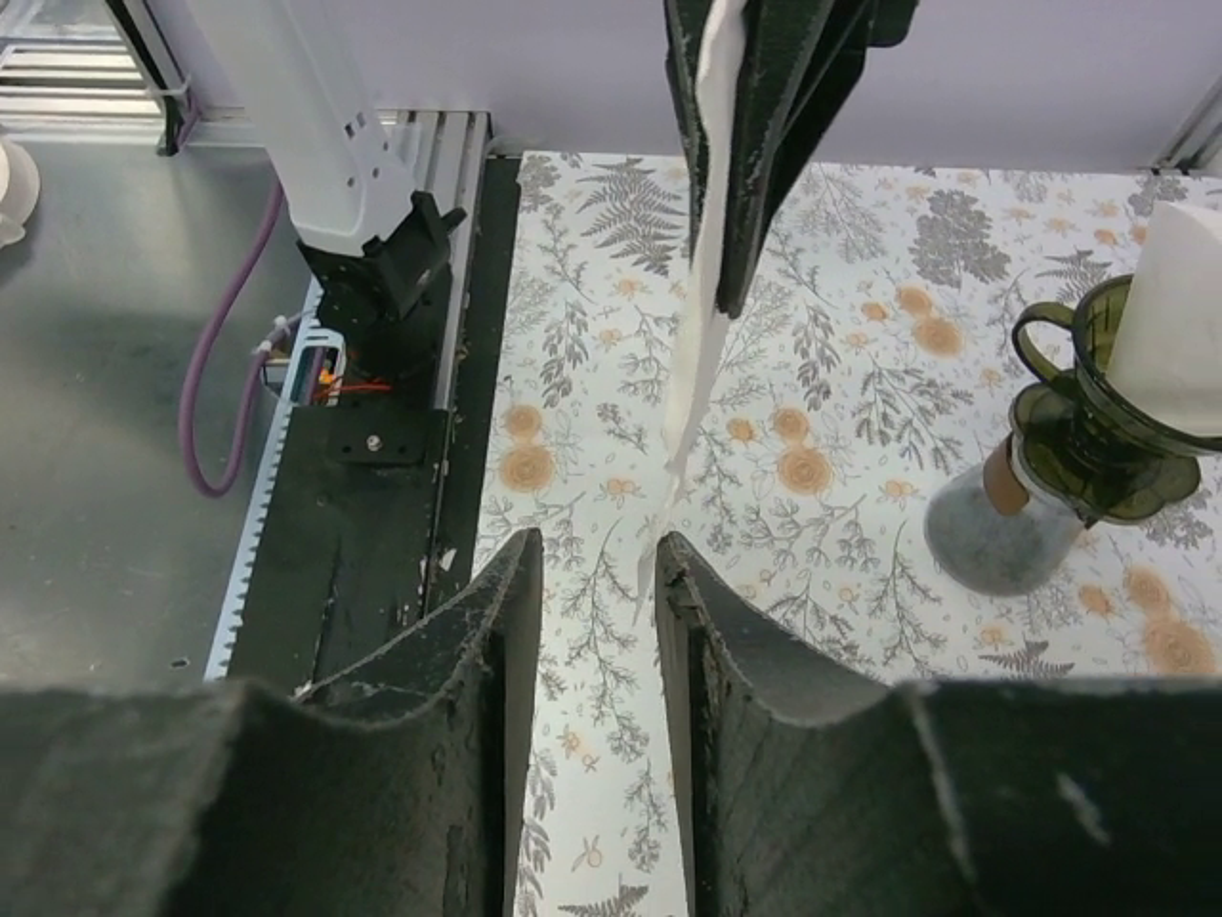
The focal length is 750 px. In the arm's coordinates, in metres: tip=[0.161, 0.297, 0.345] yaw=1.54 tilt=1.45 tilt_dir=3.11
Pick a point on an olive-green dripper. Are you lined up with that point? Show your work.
Olive-green dripper: pixel (1100, 453)
Where the gripper would land if lowered vertically: (575, 798)
Gap right in the picture ≈ 0.270 m
Gap up in the picture ≈ 0.140 m
Picture right, in the arm's axes = (cos(yaw), sin(yaw)) = (cos(1.54), sin(1.54)) = (0.031, 1.000)
Picture up, in the arm's axes = (-sin(yaw), cos(yaw)) = (-1.000, 0.031)
Move = gap right * picture right + gap up * picture up = 0.270 * (0.031, 1.000) + 0.140 * (-1.000, 0.031) = (-0.132, 0.274) m
Target = tip + move = (0.161, 0.297) + (-0.132, 0.274) = (0.029, 0.571) m
Length of the move = sqrt((-0.132)^2 + 0.274^2) = 0.304 m
Lined up (within 0.02 m)? 0.304 >= 0.02, so no
